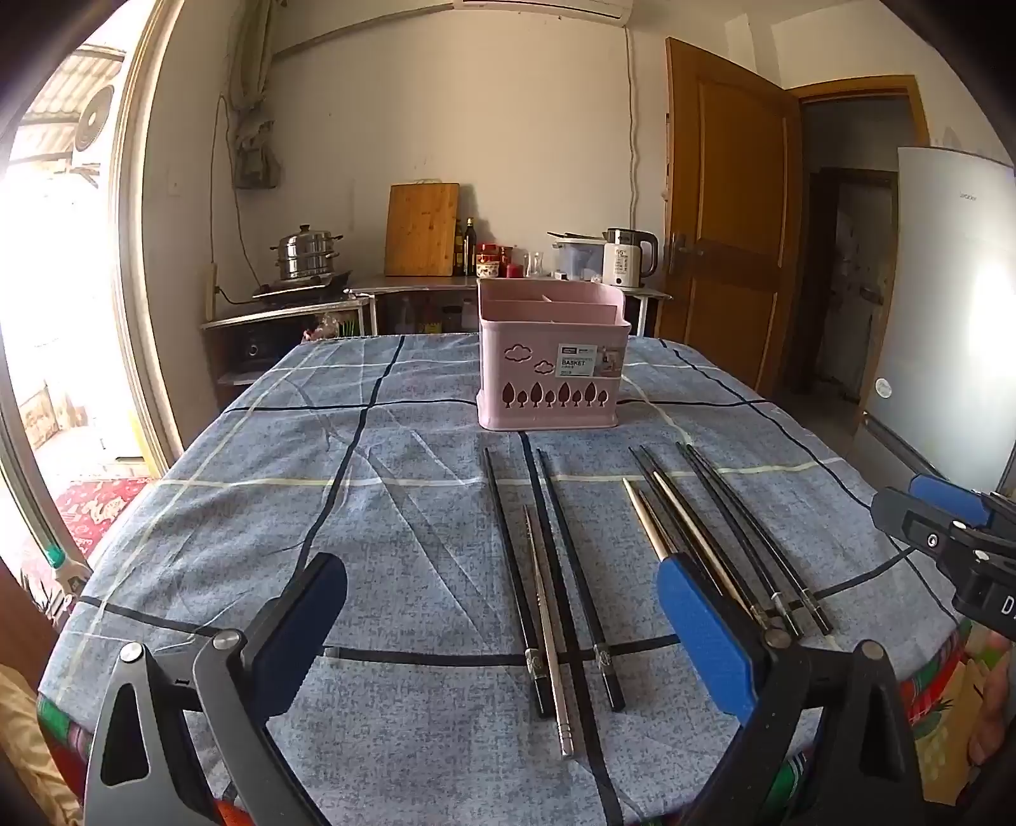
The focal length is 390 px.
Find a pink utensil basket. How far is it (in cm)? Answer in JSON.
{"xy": [552, 339], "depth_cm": 35.3}
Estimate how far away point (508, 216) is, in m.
1.548
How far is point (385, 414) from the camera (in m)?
0.403
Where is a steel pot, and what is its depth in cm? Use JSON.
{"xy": [308, 250], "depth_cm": 124.6}
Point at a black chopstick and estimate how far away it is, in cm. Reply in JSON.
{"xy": [601, 649], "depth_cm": 18.0}
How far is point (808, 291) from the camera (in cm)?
223.2
